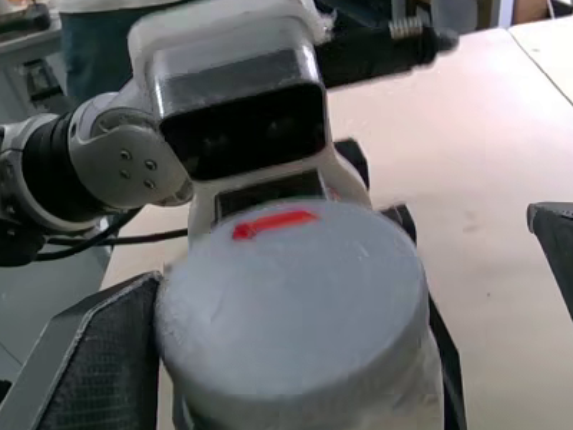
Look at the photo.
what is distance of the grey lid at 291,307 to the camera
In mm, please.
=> 91
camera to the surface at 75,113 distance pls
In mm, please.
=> 271
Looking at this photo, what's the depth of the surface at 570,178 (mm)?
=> 400
